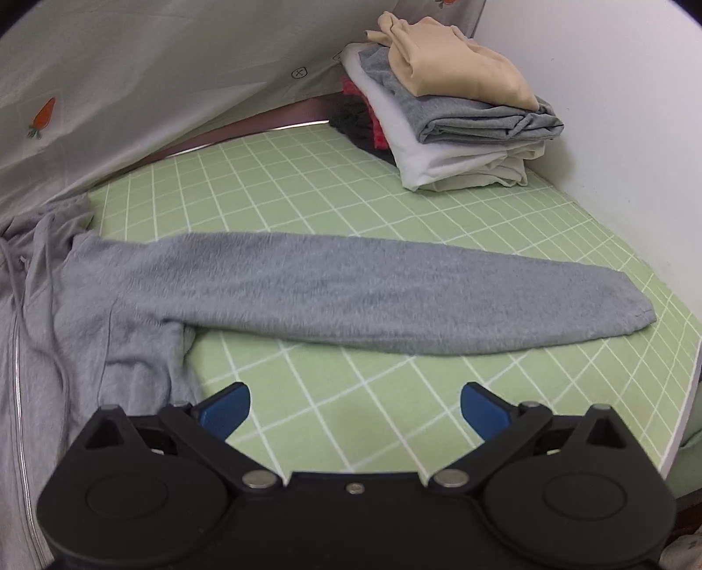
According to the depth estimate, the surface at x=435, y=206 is 366 millimeters from the camera.
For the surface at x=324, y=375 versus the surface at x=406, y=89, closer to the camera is the surface at x=324, y=375.
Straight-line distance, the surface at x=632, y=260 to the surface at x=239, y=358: 528 millimeters.
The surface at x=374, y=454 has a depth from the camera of 185 millimeters.
